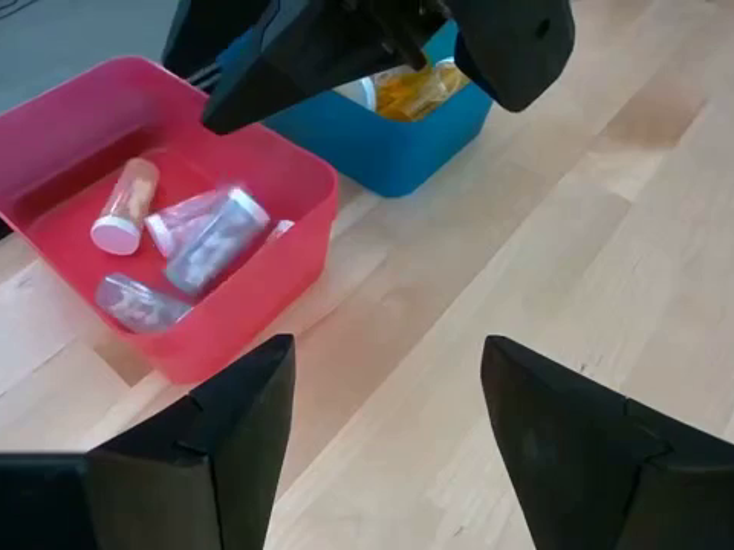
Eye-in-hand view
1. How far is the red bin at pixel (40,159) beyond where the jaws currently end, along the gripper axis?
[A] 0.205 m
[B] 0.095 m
A
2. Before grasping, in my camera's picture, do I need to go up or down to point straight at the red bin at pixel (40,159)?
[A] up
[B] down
A
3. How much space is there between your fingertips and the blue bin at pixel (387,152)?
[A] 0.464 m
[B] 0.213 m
B
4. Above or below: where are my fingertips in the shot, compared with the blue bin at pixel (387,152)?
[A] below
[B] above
A
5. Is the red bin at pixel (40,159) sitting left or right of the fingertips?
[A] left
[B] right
A
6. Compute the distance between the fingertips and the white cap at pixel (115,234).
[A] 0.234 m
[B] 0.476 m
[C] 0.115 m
A
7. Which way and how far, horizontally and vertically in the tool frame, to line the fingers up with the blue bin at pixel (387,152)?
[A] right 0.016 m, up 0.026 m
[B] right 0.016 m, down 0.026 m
A
